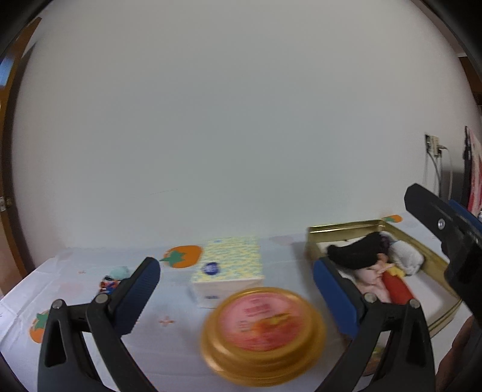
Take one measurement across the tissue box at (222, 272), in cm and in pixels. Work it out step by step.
True size: about 9.2 cm
Endpoints: (191, 277), (262, 266)
Size in the image = sqrt((262 - 191)^2 + (277 - 266)^2) = 72 px
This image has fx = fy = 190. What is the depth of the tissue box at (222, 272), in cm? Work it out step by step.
Distance from the camera = focal length * true size / size in the image = 190 * 9.2 / 72 = 24.3 cm
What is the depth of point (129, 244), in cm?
42.3
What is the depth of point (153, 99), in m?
0.324
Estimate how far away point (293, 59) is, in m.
0.304
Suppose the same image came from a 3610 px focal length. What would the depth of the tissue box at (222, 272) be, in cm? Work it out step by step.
Distance from the camera = focal length * true size / size in the image = 3610 * 9.2 / 72 = 461.3 cm
